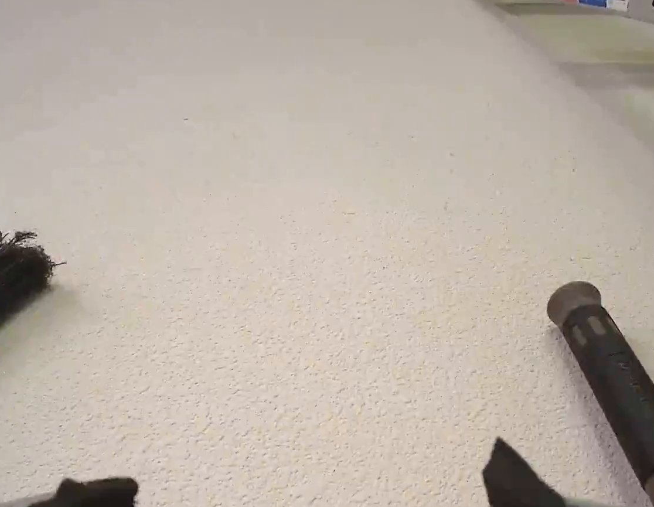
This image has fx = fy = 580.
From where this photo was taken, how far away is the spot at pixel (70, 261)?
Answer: Roughly 52 centimeters from the viewpoint.
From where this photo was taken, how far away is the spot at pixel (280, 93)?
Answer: Roughly 81 centimeters from the viewpoint.
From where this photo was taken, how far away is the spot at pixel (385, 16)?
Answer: Roughly 109 centimeters from the viewpoint.
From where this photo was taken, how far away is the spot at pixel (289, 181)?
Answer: Roughly 62 centimeters from the viewpoint.
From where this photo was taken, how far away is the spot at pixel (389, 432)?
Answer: Roughly 36 centimeters from the viewpoint.
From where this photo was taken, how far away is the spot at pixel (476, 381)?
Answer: Roughly 39 centimeters from the viewpoint.
